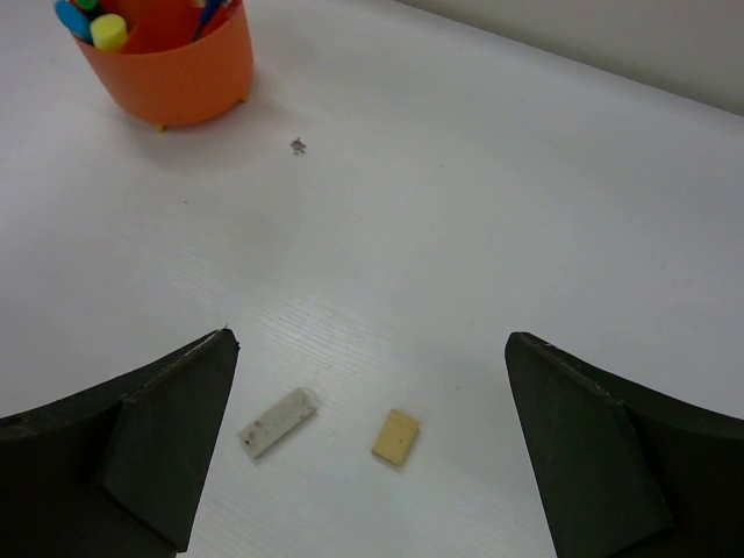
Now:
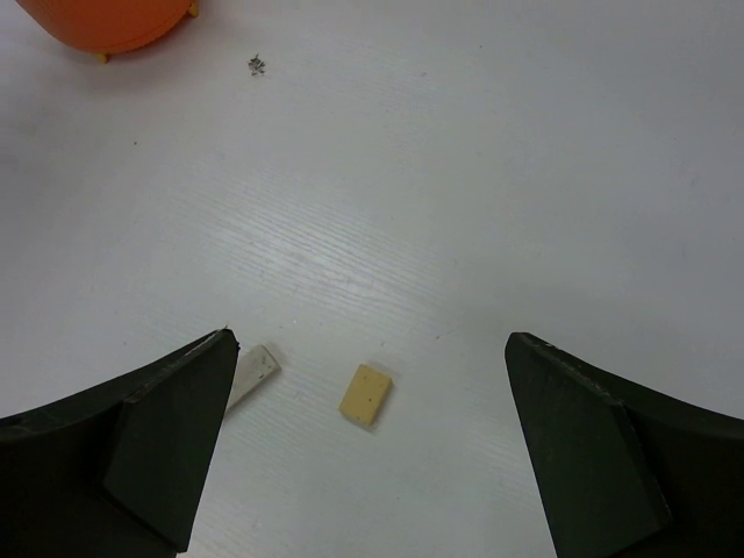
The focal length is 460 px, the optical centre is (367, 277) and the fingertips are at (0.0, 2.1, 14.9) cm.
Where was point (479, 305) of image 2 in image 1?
[494, 361]
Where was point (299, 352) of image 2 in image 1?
[334, 396]
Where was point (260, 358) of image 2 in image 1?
[301, 400]
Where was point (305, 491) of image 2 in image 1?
[337, 527]
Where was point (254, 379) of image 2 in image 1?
[293, 419]
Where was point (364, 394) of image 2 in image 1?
[395, 435]
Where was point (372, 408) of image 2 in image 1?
[403, 449]
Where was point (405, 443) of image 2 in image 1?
[431, 483]
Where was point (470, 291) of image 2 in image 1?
[486, 349]
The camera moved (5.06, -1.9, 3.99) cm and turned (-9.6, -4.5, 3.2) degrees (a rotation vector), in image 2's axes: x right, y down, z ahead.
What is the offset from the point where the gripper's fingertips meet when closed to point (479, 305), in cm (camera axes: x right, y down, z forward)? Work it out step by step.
In image 1: (494, 361)
Lens distortion: small
Corrected for the turn = (494, 361) rotated by (9.6, 4.5, -3.2) degrees = (534, 276)
Disparity in x = 534 - 479 = 55 px
Pixels from centre = 534 - 367 = 167 px
Depth = (focal length × move right - pixels from centre × move ahead) / disparity = (460 × 5.06 - 167 × 3.99) / 55 = (2327.6 - 666.33) / 55 = 1661.27 / 55 = 30.2 cm
Right of the camera = (x - centre x) × depth / focal length = (479 - 367) × 30.2 / 460 = 7.4 cm
Down from the camera = (y - centre y) × depth / focal length = (305 - 277) × 30.2 / 460 = 1.8 cm
From the fingertips = (right, down, depth) - fingertips = (7.4, 1.8, 30.2) - (0.0, 2.1, 14.9) = (7.4, -0.3, 15.3) cm
Would closing now pinch that exact spot? no
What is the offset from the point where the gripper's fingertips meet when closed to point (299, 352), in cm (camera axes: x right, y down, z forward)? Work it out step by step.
In image 1: (334, 396)
Lens distortion: small
Corrected for the turn = (334, 396) rotated by (9.6, 4.5, -3.2) degrees = (375, 317)
Disparity in x = 375 - 299 = 76 px
Pixels from centre = 375 - 367 = 8 px
Depth = (focal length × move right - pixels from centre × move ahead) / disparity = (460 × 5.06 - 8 × 3.99) / 76 = (2327.6 - 31.92) / 76 = 2295.68 / 76 = 30.2 cm
Right of the camera = (x - centre x) × depth / focal length = (299 - 367) × 30.2 / 460 = -4.5 cm
Down from the camera = (y - centre y) × depth / focal length = (352 - 277) × 30.2 / 460 = 4.9 cm
From the fingertips = (right, down, depth) - fingertips = (-4.5, 4.9, 30.2) - (0.0, 2.1, 14.9) = (-4.5, 2.8, 15.3) cm
Would closing now pinch that exact spot? no
